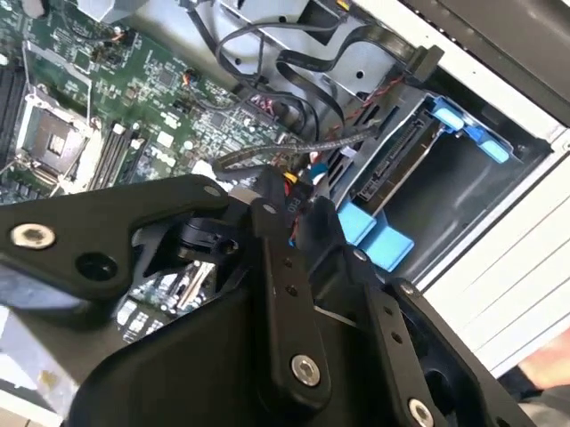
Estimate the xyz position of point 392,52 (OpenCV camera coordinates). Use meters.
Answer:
(0.044, -0.064, 0.141)

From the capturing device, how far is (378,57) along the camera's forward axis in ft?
0.745

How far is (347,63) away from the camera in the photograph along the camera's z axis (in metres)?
0.230

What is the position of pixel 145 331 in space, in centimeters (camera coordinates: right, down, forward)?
(-16.5, 14.2, 41.8)

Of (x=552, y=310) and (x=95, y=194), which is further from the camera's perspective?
(x=552, y=310)

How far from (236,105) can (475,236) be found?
22.4 cm

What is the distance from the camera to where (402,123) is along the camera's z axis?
0.631 feet

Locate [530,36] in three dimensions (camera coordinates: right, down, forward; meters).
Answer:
(0.109, -0.078, 0.154)

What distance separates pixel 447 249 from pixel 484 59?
0.348 feet

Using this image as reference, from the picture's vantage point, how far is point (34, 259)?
2.54 inches

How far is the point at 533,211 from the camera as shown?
35.2cm

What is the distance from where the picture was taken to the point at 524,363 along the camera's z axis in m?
0.548

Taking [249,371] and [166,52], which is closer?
[249,371]

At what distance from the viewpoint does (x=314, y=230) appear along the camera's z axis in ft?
0.473

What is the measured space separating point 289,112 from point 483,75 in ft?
0.629

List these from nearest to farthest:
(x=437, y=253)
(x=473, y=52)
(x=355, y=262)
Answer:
(x=355, y=262) → (x=473, y=52) → (x=437, y=253)

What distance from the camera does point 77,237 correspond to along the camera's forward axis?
0.073 metres

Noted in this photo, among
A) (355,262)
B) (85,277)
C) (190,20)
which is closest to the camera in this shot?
(85,277)

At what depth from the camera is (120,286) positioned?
0.070m

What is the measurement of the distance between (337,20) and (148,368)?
0.221 metres

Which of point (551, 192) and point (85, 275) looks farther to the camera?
point (551, 192)

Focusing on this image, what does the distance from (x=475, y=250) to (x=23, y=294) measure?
40.5cm

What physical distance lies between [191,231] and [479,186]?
190 millimetres
